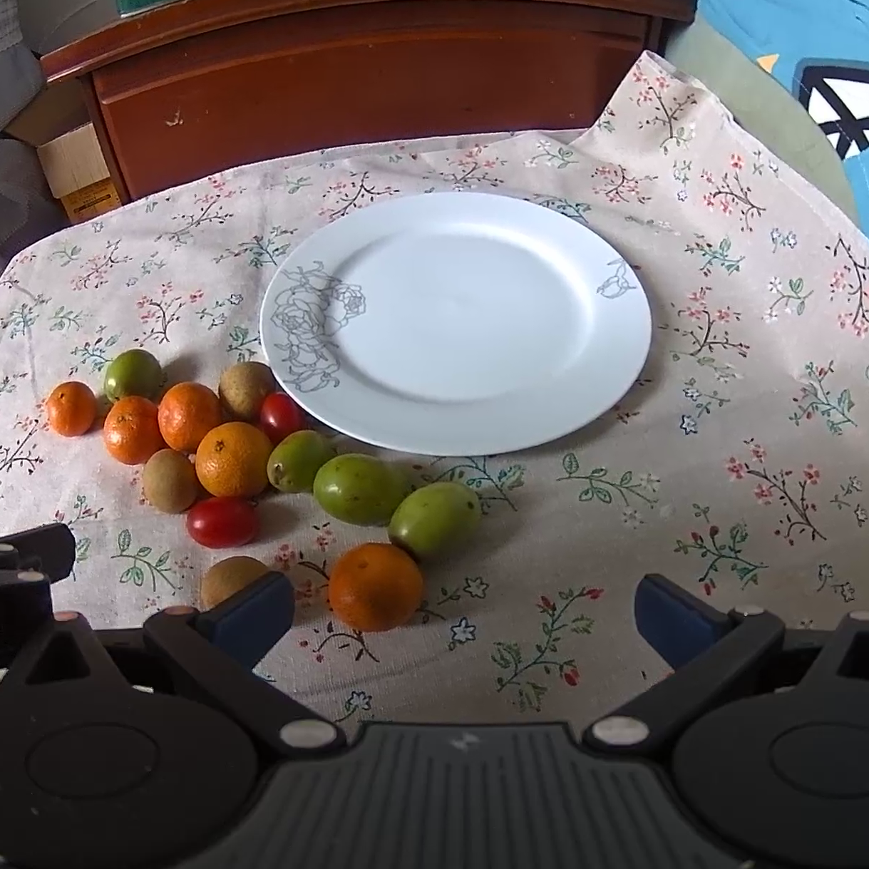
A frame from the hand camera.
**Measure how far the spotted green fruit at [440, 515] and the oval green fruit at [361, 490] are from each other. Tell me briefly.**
3.3 centimeters

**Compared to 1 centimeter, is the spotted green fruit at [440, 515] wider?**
Yes

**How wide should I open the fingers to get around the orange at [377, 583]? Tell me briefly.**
Around 3.4 centimeters, I'd say.

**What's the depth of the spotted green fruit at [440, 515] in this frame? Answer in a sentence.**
I'd estimate 19.1 centimeters.

